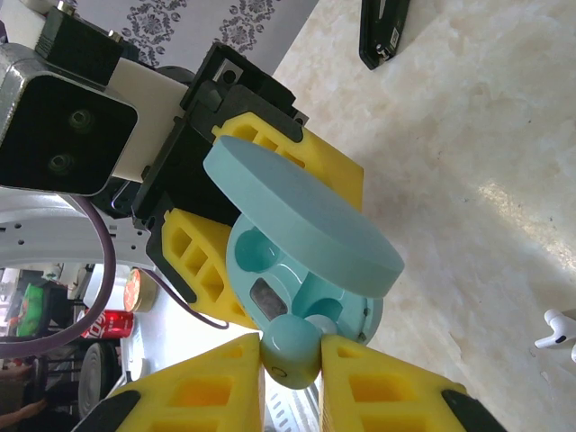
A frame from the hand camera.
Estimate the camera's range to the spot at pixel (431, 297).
0.332 metres
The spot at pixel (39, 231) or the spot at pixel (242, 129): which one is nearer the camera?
The spot at pixel (242, 129)
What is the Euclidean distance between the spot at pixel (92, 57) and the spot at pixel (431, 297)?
0.320 metres
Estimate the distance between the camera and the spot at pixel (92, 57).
0.121 metres
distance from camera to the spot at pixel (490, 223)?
0.308 metres
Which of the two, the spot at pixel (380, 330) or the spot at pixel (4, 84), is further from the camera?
The spot at pixel (380, 330)
